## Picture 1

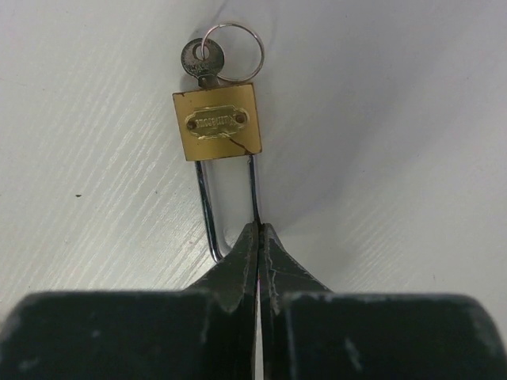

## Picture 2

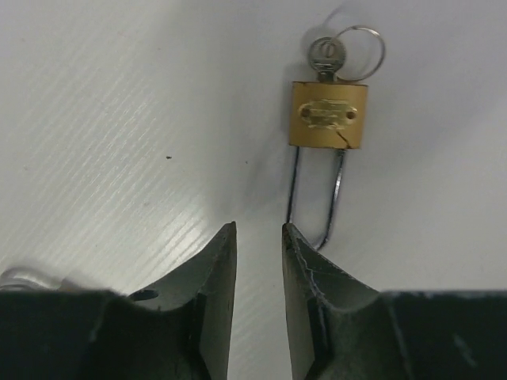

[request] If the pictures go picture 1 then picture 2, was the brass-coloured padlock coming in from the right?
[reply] No
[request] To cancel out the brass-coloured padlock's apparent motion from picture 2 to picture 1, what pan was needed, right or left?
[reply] Left
